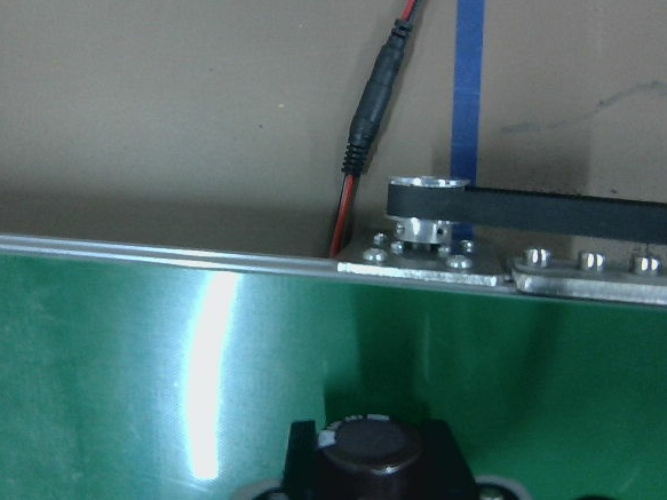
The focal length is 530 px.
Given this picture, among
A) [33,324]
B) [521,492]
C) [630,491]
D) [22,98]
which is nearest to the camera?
[521,492]

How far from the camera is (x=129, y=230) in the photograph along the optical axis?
0.239 metres

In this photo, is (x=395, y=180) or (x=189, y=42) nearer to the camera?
(x=395, y=180)

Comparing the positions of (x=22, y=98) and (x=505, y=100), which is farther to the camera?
(x=22, y=98)

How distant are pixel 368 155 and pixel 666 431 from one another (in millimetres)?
135

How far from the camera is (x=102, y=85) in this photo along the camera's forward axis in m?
0.229

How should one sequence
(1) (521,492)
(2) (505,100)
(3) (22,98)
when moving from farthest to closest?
1. (3) (22,98)
2. (2) (505,100)
3. (1) (521,492)

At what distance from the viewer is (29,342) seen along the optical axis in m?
0.180

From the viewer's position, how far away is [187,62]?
0.724ft

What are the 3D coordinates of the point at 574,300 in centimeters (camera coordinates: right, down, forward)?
(6.5, 1.4, 14.2)

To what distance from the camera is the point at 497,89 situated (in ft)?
0.657

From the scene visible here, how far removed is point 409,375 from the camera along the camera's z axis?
0.156 metres

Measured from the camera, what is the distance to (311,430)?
0.150 meters

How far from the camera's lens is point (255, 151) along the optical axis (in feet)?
0.727

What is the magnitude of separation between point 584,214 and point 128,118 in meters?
0.185

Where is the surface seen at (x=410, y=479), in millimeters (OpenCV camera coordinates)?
(19, 58, 132)

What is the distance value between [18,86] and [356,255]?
0.182 metres

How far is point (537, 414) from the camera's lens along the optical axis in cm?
15.2

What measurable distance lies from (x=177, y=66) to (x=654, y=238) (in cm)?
18.7

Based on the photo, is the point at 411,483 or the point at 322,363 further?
the point at 322,363

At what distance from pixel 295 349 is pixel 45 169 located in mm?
160

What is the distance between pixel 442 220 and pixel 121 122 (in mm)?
149

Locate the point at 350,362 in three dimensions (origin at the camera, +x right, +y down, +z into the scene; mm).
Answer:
(5, 34, 159)
